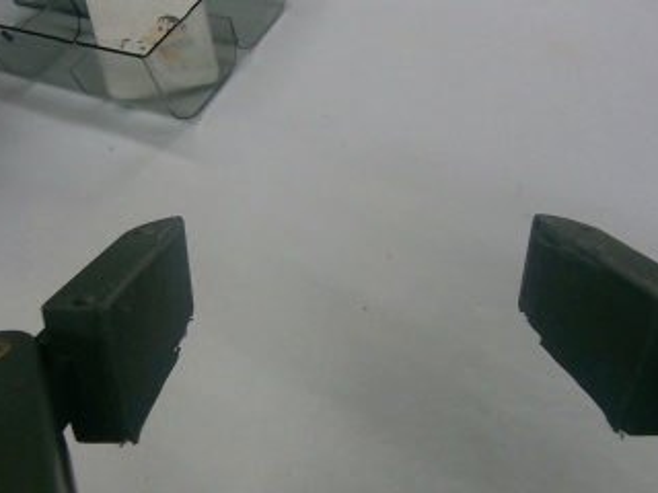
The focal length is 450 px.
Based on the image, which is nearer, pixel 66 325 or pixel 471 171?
pixel 66 325

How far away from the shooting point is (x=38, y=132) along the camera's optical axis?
0.787 ft

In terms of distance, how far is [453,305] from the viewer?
0.162 meters

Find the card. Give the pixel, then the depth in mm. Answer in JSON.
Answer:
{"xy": [157, 46], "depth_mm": 190}

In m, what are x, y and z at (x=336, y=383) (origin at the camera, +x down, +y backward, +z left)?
(0.046, -0.152, -0.002)

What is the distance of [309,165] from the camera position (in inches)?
8.04

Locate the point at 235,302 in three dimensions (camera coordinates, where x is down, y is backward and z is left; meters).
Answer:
(0.022, -0.172, 0.036)

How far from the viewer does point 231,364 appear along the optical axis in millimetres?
159

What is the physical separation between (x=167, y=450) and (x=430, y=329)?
0.097m

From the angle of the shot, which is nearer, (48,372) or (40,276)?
(48,372)

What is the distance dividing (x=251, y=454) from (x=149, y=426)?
1.49 inches

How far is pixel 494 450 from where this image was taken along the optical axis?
0.136 metres

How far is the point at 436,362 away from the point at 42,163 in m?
0.214

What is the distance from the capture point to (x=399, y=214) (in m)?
0.185

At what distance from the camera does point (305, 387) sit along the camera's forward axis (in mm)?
152

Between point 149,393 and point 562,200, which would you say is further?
point 562,200

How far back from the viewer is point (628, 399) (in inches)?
2.87

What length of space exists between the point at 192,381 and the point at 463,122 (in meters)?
0.161
